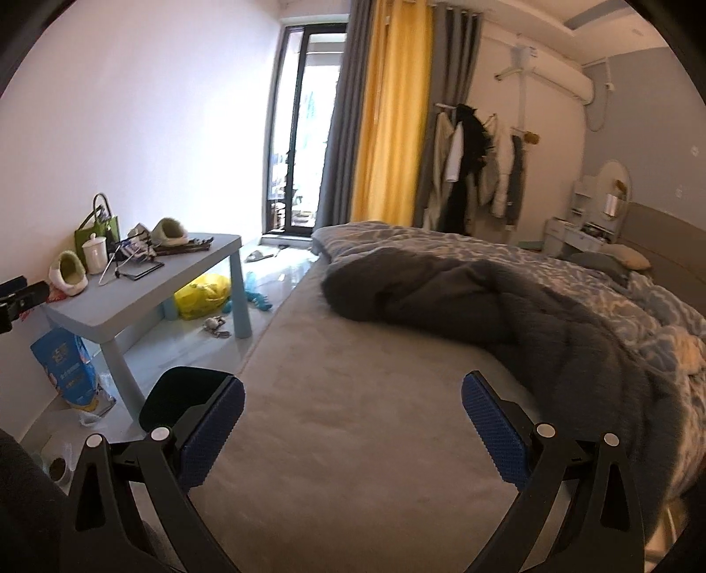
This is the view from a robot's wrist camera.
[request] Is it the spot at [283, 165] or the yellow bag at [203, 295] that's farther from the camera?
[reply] spot at [283, 165]
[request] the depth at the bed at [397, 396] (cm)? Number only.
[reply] 36.0
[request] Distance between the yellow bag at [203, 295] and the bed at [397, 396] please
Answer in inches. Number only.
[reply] 47.6
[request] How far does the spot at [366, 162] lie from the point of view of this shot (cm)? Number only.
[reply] 187.7
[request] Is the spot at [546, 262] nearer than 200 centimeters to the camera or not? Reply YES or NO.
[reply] YES
